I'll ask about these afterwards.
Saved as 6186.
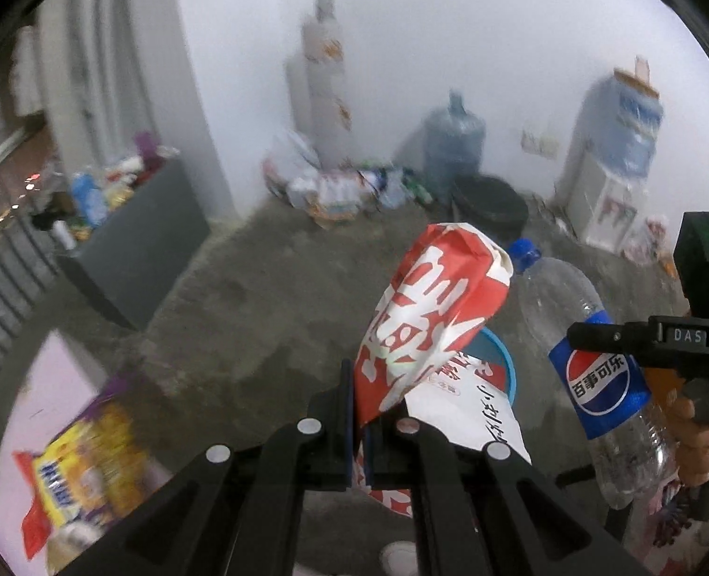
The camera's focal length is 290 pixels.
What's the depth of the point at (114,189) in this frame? about 0.654 m
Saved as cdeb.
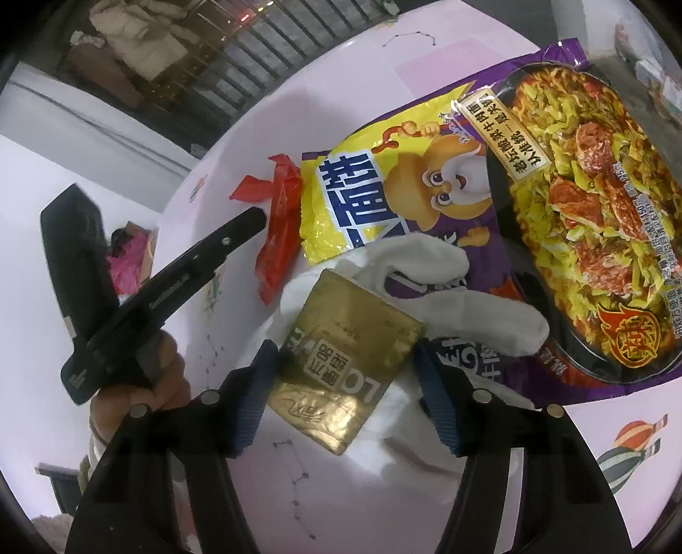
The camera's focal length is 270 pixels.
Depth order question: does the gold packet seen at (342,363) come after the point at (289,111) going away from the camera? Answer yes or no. no
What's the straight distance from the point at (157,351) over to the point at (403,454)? about 0.152 m
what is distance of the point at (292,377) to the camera about 0.110 m
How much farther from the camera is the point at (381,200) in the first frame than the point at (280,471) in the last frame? 0.940 m
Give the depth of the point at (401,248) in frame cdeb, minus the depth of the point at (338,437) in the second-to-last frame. 0.049 m
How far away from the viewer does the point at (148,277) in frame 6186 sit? about 0.816 m
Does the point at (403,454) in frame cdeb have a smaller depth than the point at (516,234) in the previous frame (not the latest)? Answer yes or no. yes
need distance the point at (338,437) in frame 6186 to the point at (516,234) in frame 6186 about 0.954 m
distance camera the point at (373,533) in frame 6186 about 0.425 m
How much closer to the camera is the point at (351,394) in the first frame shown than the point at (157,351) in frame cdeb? 0.036 m
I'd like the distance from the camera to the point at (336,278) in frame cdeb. about 0.114 m
